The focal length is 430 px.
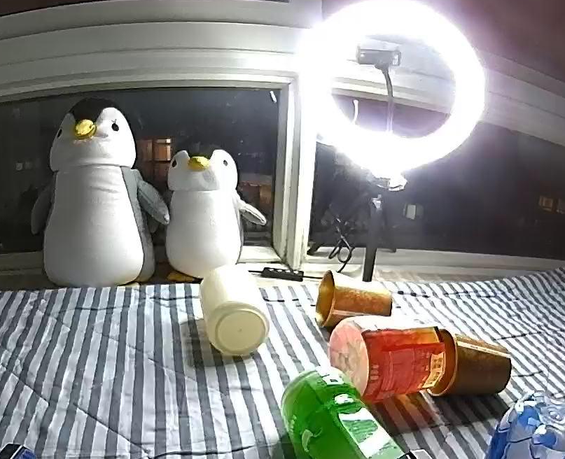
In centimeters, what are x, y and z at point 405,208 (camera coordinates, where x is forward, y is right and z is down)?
(86.3, 25.2, -4.9)

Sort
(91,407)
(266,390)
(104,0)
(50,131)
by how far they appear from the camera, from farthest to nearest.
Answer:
(50,131) > (104,0) > (266,390) > (91,407)

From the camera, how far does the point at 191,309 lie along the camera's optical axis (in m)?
0.57

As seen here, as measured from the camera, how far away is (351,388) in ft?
1.10

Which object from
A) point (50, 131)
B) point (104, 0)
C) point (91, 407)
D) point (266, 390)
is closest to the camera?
point (91, 407)

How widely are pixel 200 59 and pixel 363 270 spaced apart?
450 mm

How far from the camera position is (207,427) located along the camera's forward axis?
1.158 ft

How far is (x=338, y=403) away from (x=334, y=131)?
447 millimetres

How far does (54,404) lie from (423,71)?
2.449 feet

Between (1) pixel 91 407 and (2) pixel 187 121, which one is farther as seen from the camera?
(2) pixel 187 121

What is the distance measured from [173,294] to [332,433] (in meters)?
0.37

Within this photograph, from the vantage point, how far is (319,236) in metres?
0.82

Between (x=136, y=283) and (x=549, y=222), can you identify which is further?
(x=549, y=222)

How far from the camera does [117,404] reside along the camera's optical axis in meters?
0.37

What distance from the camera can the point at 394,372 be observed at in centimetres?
37.7

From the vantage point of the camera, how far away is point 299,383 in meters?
0.34

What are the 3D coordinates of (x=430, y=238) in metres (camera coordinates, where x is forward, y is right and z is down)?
(0.895, 0.320, 0.008)

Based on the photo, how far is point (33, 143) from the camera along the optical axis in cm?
67.3

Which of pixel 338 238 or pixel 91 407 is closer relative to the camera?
pixel 91 407

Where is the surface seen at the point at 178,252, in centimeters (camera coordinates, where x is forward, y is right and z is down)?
(66.8, -16.4, 3.4)

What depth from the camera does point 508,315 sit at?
64.0 cm

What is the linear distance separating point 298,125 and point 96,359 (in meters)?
0.49

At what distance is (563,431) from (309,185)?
0.61 meters
